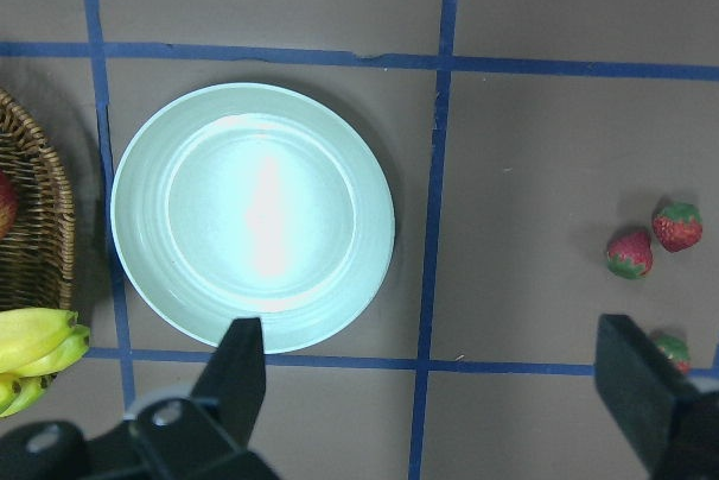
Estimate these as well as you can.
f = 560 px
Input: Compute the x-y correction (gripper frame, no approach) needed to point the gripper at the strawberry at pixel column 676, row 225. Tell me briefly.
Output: You'd move 184 millimetres right and 31 millimetres down.
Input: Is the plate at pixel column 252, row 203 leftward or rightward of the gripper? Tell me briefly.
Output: Easy: left.
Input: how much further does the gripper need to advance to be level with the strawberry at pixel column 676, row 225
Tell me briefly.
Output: About 230 millimetres, forward only.
